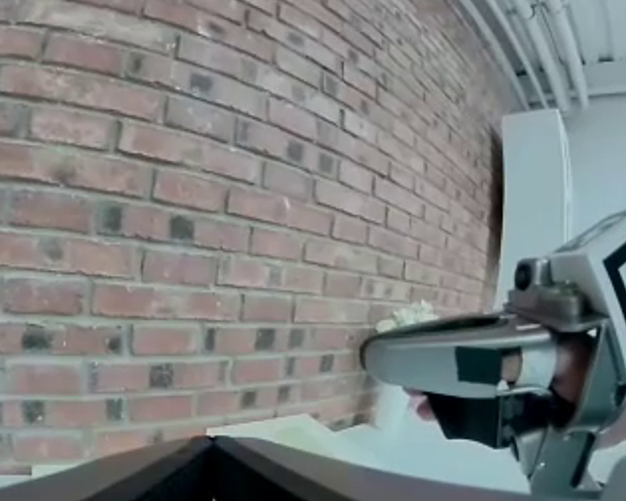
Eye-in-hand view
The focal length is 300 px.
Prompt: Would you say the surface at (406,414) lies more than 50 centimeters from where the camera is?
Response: yes

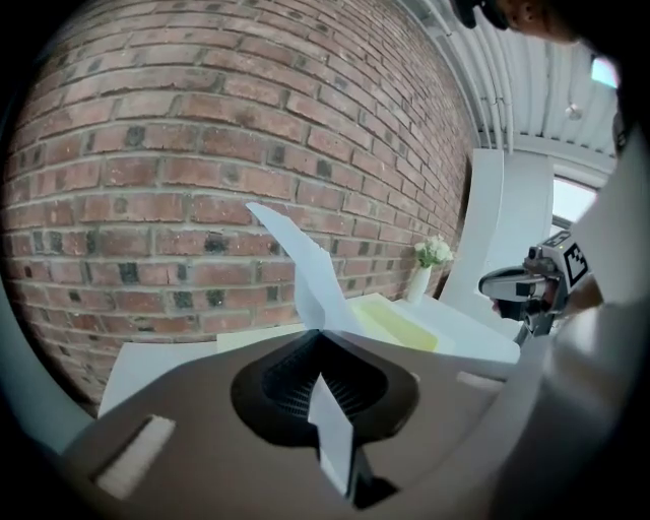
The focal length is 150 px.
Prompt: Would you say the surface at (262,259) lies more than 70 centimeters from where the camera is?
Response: no

